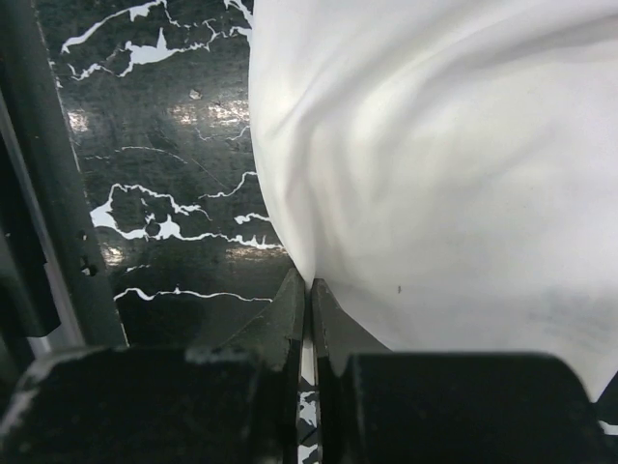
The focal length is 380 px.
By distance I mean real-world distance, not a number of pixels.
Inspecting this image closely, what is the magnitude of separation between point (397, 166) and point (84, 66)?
11.6cm

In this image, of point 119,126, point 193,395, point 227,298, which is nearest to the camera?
point 193,395

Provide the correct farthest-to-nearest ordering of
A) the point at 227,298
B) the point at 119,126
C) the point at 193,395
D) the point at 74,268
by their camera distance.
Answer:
1. the point at 74,268
2. the point at 227,298
3. the point at 119,126
4. the point at 193,395

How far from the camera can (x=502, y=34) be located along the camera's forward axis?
0.361 feet

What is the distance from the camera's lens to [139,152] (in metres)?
0.143

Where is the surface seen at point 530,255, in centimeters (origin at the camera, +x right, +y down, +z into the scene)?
(8.0, 0.7, 13.7)

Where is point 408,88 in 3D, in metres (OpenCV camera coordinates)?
(0.030, -0.046, 0.118)

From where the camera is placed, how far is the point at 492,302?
145 mm

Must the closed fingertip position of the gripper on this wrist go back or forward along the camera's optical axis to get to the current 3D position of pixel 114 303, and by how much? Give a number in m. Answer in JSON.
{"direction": "forward", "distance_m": 0.022}

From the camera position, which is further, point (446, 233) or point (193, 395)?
point (446, 233)

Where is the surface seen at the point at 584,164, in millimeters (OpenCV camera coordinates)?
(90, -24, 124)

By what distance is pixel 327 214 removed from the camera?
0.450ft

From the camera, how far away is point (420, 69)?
0.381 ft

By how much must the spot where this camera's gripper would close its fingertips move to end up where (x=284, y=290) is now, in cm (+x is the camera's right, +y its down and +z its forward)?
(-0.7, -0.2, -2.7)

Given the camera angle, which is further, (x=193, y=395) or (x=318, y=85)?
(x=318, y=85)

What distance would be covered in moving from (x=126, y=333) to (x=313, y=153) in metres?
0.125

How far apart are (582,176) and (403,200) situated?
0.060 metres

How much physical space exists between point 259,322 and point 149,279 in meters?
0.090

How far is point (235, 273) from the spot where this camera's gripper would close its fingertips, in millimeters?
32

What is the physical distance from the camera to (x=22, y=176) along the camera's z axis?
17.0cm

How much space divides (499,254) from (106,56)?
0.158 meters

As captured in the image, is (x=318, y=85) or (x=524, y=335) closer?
(x=318, y=85)

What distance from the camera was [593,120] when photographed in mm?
119

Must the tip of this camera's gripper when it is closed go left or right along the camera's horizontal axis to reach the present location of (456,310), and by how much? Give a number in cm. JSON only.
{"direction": "right", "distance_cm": 5.8}

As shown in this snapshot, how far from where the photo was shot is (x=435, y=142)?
0.126 metres

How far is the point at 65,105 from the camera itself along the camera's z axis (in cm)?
14.0

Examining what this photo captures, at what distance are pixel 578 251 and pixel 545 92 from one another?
5.8cm
